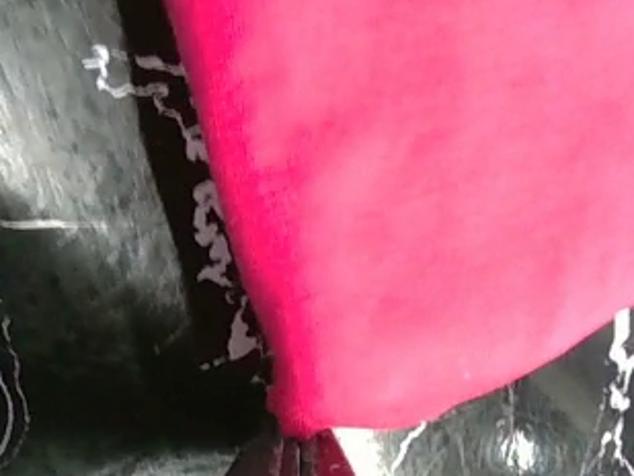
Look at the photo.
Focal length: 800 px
What depth does the camera see pixel [99, 474] at (mm)? Number only.
Answer:
130
Tell me: pixel [624, 423] or pixel [197, 40], which is nearer the camera?
Answer:
pixel [197, 40]
Would you say pixel [614, 78] is behind pixel [327, 271], depth-wise, from the camera's view? (yes/no)
Answer:
yes
Depth of pixel [48, 440] from the viewer (mm)? Number only.
Answer:
122
Estimate how far from the lens pixel [388, 200] is. Measure in mm. Number only.
Answer:
122
